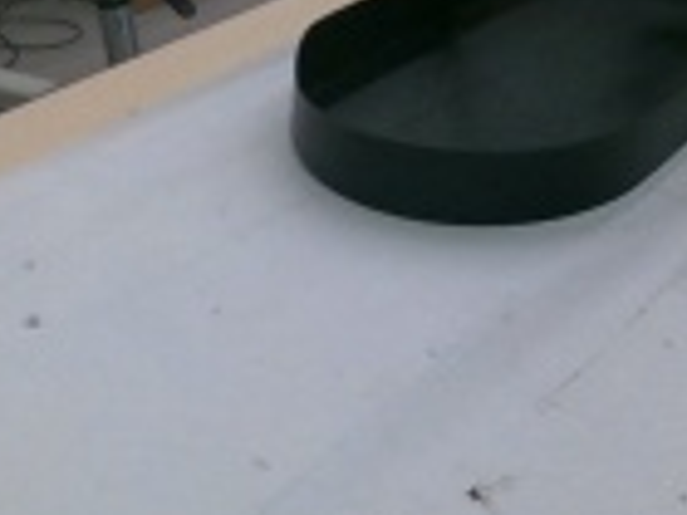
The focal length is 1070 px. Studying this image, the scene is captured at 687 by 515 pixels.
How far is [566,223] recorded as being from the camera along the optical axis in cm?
37.7

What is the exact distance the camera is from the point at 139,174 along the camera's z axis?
1.376 ft

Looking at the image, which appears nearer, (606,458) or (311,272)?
(606,458)

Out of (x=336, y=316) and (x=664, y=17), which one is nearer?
(x=336, y=316)

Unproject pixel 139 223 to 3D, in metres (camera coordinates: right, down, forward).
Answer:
(-0.074, -0.013, 0.389)

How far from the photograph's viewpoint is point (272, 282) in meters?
0.35

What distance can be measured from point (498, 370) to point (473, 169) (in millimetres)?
82

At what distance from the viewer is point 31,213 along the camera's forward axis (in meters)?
0.40

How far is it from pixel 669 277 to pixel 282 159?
159mm

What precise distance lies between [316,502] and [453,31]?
1.005 feet

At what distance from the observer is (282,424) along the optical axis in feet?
0.98

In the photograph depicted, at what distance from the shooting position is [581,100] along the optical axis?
454 millimetres

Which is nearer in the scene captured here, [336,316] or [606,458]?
[606,458]

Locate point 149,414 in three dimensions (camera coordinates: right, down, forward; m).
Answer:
(-0.054, 0.044, 0.302)

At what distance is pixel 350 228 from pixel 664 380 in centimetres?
12.5

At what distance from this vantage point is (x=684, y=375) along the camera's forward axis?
306 mm

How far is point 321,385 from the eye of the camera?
31.0 cm

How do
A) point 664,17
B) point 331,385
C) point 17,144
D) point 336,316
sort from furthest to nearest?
point 664,17 > point 17,144 > point 336,316 > point 331,385

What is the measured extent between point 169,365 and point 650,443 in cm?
14.0

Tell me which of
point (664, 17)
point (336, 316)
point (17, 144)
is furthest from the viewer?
point (664, 17)

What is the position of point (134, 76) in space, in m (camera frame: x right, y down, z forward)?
(-0.105, -0.092, 0.541)

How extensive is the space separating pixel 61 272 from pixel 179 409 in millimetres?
86

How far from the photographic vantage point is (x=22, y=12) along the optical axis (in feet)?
7.84
